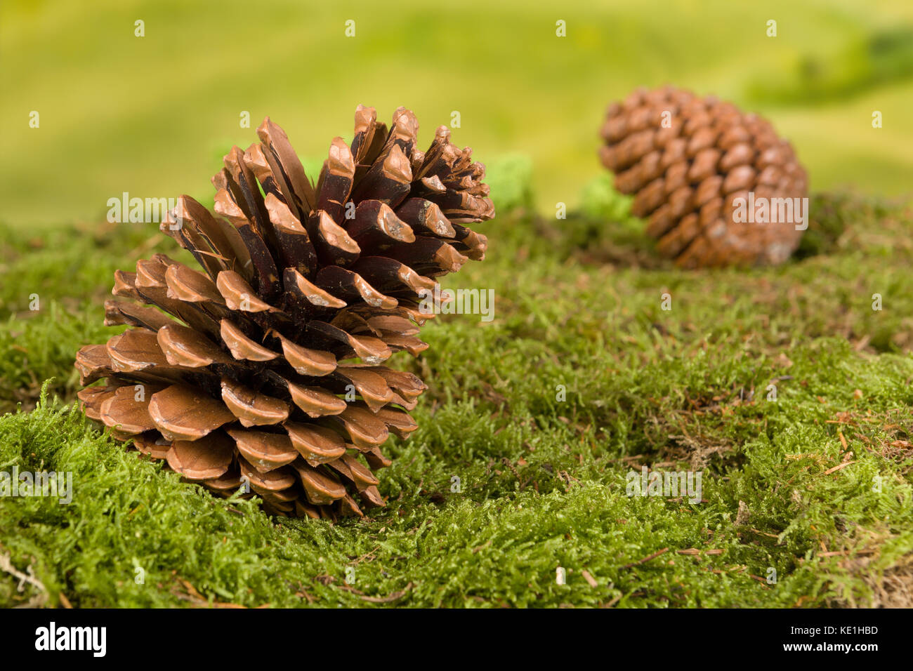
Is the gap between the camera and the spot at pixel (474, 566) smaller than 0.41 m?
yes
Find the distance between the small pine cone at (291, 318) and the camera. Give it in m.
0.218 m, roughly.
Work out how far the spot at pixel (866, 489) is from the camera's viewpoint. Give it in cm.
21.9 cm, roughly.
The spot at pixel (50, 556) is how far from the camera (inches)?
7.7 in or so.
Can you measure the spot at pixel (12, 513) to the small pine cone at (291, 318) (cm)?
Best guess: 6.7 cm.
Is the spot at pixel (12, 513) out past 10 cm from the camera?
yes
